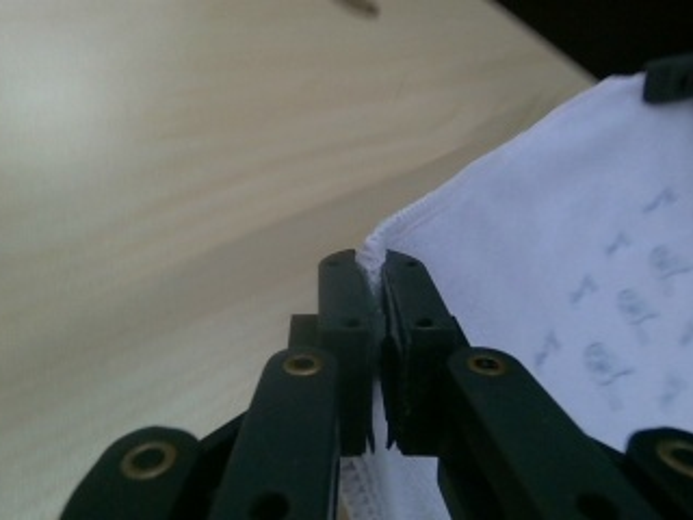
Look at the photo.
Relative to the camera, point [94, 447] sits at a depth of 11.8 cm.
The range from the camera to point [33, 148] is 16.4 cm.
The camera sees point [282, 102] at a depth of 24.8 cm.
